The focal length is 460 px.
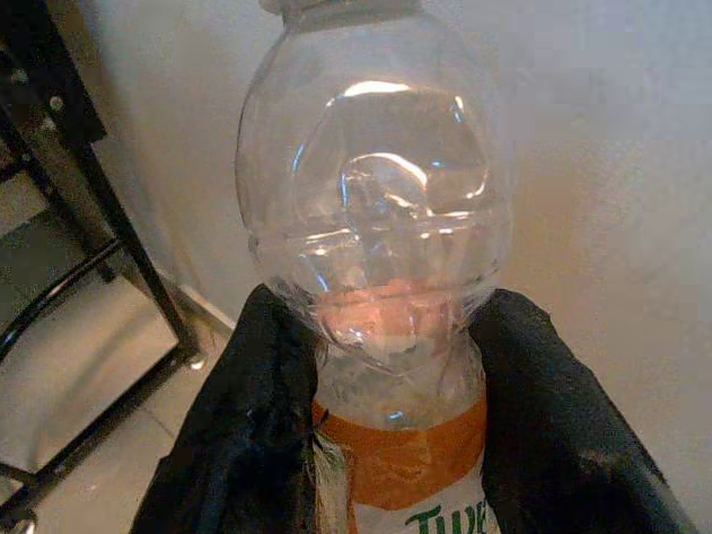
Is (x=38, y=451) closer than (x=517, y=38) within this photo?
No

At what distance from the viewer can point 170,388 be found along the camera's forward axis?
83.5cm

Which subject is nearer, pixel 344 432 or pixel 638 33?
pixel 344 432

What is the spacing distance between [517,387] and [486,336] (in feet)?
0.036

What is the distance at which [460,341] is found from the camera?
0.075 metres

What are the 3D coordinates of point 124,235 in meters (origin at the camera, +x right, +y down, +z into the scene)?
(-0.309, -0.042, 0.603)

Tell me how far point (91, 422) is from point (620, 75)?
2.832ft

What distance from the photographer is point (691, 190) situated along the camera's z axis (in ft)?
0.541

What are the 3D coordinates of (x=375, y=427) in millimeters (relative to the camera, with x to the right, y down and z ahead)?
(3, 24, 69)

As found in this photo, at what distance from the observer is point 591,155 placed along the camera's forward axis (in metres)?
0.178

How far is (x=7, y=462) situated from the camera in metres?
0.705

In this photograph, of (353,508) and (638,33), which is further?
(638,33)

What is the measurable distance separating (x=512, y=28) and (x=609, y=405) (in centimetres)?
14.5

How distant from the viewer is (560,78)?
165 millimetres

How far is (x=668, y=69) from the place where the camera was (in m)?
0.144

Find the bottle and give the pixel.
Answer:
[377, 245]

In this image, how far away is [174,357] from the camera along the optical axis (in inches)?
32.88

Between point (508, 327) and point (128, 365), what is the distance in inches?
33.82
